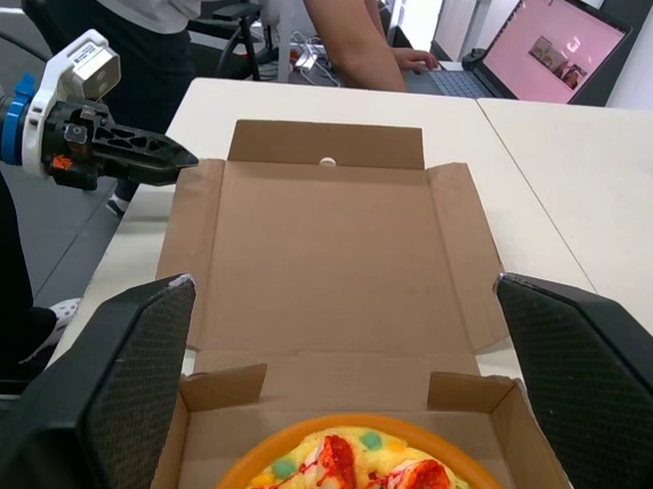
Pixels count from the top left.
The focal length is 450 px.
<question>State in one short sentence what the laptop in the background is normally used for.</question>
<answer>It is normally used for computing tasks such as typing, browsing and running software.</answer>
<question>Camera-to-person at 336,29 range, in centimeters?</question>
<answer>71.7</answer>
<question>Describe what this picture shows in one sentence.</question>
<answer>An open cardboard box with a toy-like pizza at its near end sits on a white table between dark gripper fingers, with another robot gripper at the left and people and a laptop in the background.</answer>
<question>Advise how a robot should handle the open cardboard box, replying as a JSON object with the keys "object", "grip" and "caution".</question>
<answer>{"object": "open cardboard box", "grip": "pinch the edge of the lid lightly and fold it over slowly", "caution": "avoid crushing or tearing the thin cardboard flaps"}</answer>
